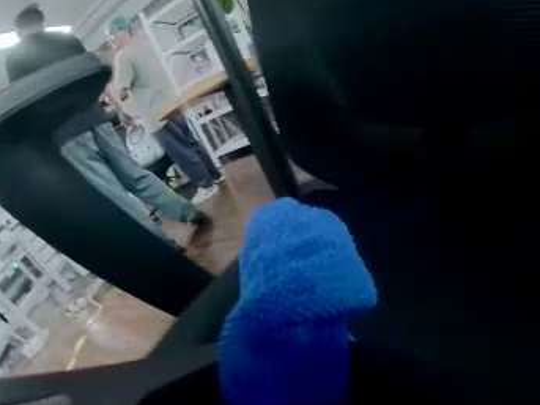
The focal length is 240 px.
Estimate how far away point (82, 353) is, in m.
1.055
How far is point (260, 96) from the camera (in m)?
0.493
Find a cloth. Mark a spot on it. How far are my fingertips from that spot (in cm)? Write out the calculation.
Where the fingertips would meet: at (274, 331), depth ~ 10.7 cm
Cloth: at (304, 276), depth ~ 7.1 cm
Forward = object depth - fingertip depth = 7.1 - 10.7 = -3.6 cm
Right of the fingertips ~ 1.2 cm
Down from the fingertips ~ -3.6 cm
Total distance = sqrt(forward**2 + right**2 + down**2) = sqrt((-3.6)**2 + 1.2**2 + (-3.6)**2) = 5.2 cm
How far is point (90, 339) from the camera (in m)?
1.131
